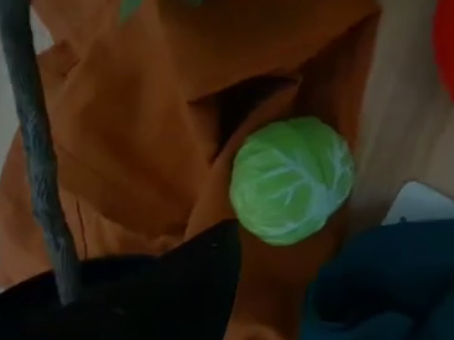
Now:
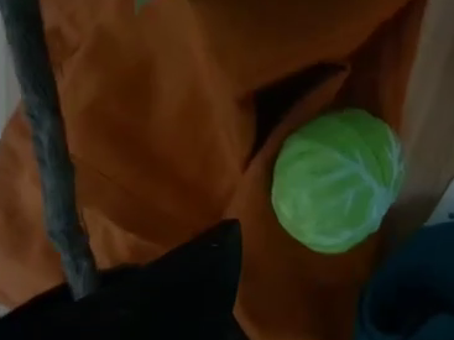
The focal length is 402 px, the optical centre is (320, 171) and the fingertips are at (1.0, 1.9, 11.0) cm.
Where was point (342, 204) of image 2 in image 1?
[282, 198]
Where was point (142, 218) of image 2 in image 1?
[126, 209]
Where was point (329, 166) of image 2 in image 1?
[271, 163]
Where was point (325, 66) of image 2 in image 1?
[277, 77]
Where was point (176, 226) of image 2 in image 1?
[156, 218]
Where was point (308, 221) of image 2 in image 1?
[255, 213]
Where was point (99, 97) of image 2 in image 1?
[93, 100]
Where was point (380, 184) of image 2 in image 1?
[319, 181]
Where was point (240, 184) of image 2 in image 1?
[205, 180]
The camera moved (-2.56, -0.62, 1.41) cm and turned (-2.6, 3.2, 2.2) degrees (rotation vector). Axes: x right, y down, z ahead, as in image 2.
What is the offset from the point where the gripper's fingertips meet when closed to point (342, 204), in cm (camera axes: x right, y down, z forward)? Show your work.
Match in image 1: (282, 198)
Lens distortion: small
With the camera's turn undone = (282, 198) rotated by (2.6, -3.2, -2.2) degrees = (260, 182)
Parallax in x = 260 - 342 = -82 px
Pixels from centre = 260 - 320 = -60 px
Depth = (focal length * move right - pixels from centre * move ahead) / parallax = (402 * (-2.56) - (-60) * 1.41) / (-82) = (-1029.12 - (-84.6)) / (-82) = -944.52 / (-82) = 11.5 cm
Right of the camera = (x - centre x) * depth / focal length = (342 - 320) * 11.5 / 402 = 0.6 cm
Down from the camera = (y - centre y) * depth / focal length = (204 - 171) * 11.5 / 402 = 0.9 cm
From the fingertips = (right, down, depth) - fingertips = (0.6, 0.9, 11.5) - (1.0, 1.9, 11.0) = (-0.4, -1.0, 0.5) cm
If I closed now, would that point be between the fingertips? maybe
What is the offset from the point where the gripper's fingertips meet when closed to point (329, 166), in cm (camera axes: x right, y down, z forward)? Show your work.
Match in image 1: (271, 163)
Lens distortion: small
With the camera's turn undone = (271, 163) rotated by (2.6, -3.2, -2.2) degrees = (247, 147)
Parallax in x = 247 - 329 = -82 px
Pixels from centre = 247 - 320 = -73 px
Depth = (focal length * move right - pixels from centre * move ahead) / parallax = (402 * (-2.56) - (-73) * 1.41) / (-82) = (-1029.12 - (-102.93)) / (-82) = -926.19 / (-82) = 11.3 cm
Right of the camera = (x - centre x) * depth / focal length = (329 - 320) * 11.3 / 402 = 0.3 cm
Down from the camera = (y - centre y) * depth / focal length = (166 - 171) * 11.3 / 402 = -0.1 cm
From the fingertips = (right, down, depth) - fingertips = (0.3, -0.1, 11.3) - (1.0, 1.9, 11.0) = (-0.7, -2.0, 0.3) cm
If I closed now, would that point be between the fingertips? no
